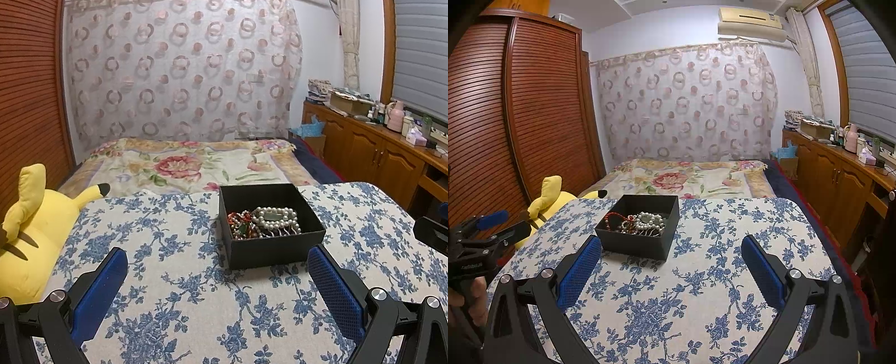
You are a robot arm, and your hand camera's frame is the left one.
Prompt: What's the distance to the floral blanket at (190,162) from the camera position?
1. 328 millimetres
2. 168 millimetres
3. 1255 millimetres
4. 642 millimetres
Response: 3

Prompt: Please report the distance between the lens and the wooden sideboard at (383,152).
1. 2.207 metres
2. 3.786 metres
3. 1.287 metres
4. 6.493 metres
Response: 3

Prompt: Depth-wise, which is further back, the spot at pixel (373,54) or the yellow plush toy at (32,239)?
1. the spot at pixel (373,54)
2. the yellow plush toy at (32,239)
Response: 1

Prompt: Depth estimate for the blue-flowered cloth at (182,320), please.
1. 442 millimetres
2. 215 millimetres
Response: 2

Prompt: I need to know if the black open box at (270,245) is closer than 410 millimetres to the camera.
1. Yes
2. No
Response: 1

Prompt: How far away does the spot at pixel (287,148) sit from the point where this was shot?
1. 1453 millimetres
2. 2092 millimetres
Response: 1

